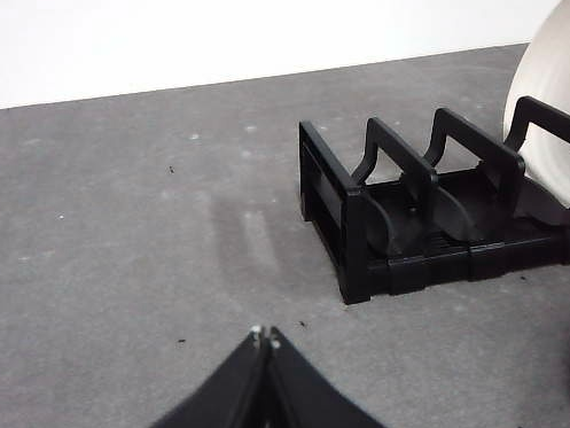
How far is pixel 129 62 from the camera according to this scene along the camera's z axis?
72.3cm

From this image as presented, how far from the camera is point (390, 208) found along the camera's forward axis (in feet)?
1.257

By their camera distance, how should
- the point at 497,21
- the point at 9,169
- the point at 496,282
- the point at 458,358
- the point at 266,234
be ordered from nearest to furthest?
the point at 458,358 → the point at 496,282 → the point at 266,234 → the point at 9,169 → the point at 497,21

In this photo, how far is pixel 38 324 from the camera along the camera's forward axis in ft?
1.042

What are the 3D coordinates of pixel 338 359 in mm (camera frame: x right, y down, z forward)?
(29, 80, 282)

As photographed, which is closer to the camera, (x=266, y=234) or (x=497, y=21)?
(x=266, y=234)

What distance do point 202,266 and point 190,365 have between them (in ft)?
0.308

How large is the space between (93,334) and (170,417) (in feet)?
0.803

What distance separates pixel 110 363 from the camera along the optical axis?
0.286 m

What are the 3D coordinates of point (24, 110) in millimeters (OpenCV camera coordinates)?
(-349, -138, 697)

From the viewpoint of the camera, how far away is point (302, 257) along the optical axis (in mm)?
368

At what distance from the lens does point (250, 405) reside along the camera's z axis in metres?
0.097

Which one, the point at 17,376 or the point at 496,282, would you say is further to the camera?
the point at 496,282

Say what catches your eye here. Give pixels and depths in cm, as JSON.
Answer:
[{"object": "table", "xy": [98, 227], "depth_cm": 41.7}]

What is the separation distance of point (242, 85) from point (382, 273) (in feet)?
1.581

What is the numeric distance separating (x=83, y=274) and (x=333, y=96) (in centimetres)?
41.4

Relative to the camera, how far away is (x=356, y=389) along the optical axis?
26.4 cm

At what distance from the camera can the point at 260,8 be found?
0.726 metres
